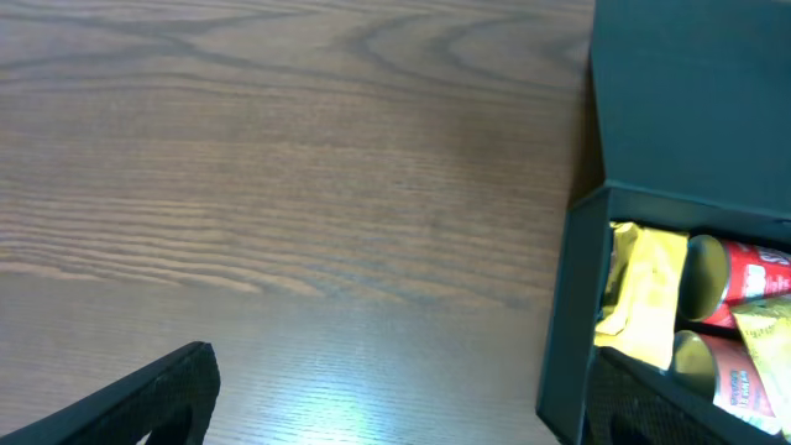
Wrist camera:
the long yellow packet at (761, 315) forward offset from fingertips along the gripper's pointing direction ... 5.7 inches
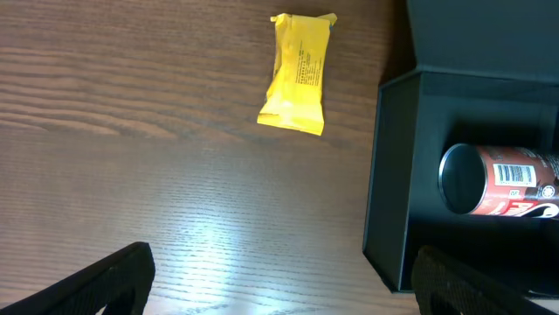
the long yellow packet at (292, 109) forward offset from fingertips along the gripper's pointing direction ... 7.6 inches
